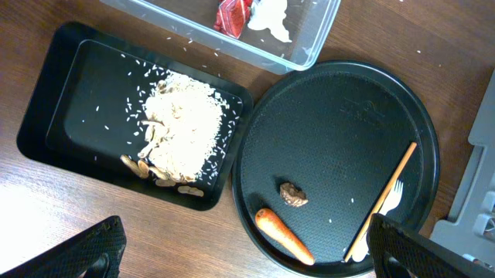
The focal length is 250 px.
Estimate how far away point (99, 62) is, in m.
0.361
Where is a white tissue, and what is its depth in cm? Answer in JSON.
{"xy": [268, 15], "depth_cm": 38.5}
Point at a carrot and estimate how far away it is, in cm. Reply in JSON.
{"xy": [271, 224], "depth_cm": 38.9}
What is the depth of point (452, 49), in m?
0.457
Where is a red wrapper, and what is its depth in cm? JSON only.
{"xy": [230, 14], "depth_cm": 37.3}
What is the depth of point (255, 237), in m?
0.397
